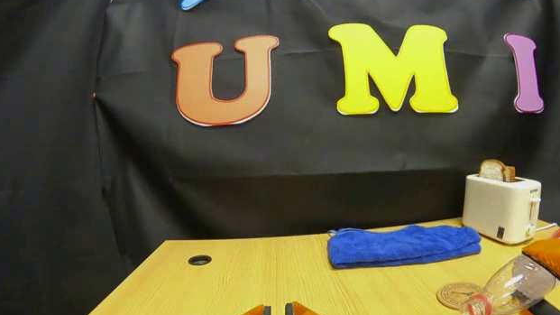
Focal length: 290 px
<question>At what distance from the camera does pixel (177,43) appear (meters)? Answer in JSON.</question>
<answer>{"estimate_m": 0.797}</answer>
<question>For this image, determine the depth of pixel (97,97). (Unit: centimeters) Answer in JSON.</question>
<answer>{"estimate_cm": 75.2}</answer>
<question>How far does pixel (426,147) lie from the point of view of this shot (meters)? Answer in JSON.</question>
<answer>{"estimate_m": 0.719}</answer>
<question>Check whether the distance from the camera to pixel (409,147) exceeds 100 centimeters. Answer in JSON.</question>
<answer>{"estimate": false}</answer>
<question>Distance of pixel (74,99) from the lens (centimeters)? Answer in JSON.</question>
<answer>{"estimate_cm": 66.8}</answer>
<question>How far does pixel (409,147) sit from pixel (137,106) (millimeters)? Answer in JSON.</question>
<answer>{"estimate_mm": 781}</answer>
